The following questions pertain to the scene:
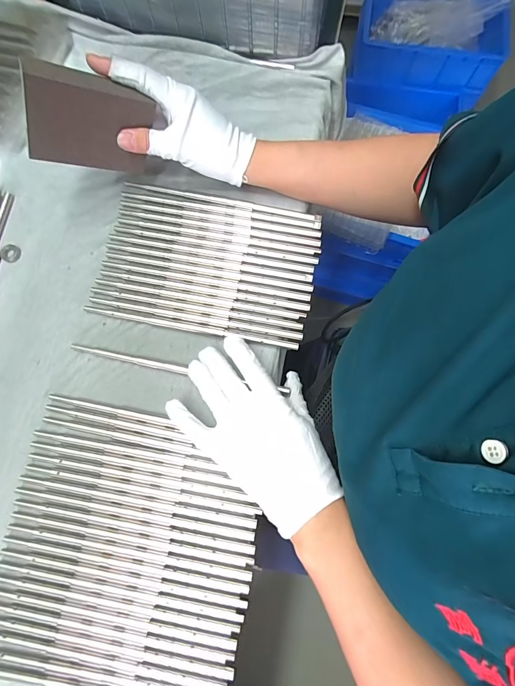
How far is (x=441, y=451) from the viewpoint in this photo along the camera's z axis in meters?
0.184

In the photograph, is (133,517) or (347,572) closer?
(347,572)

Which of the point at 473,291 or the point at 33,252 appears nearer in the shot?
the point at 473,291

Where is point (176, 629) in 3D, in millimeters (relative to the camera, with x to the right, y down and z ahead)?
(-65, 231, 282)

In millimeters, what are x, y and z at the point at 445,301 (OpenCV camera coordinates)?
(106, -24, 197)

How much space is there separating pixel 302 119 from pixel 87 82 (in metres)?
0.218

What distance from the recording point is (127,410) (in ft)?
1.072

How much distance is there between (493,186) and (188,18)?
0.381 metres

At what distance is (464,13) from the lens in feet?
3.163

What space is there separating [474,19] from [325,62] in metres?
0.951

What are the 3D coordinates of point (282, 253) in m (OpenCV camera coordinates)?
(0.025, -0.091, 0.354)

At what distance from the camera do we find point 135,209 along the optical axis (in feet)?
1.218

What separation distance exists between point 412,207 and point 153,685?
0.467 metres

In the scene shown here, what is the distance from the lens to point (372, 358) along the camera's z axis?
222 millimetres

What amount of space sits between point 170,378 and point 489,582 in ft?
0.880

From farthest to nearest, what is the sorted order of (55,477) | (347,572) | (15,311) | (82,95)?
(15,311) > (55,477) > (82,95) > (347,572)

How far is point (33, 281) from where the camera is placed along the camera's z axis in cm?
36.1

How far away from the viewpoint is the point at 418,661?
22.0 cm

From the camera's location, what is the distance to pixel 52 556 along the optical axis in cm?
29.7

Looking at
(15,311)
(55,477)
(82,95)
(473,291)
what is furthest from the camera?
(15,311)

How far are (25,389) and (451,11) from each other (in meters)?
1.383

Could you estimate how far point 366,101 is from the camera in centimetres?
107.9

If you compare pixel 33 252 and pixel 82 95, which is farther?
pixel 33 252
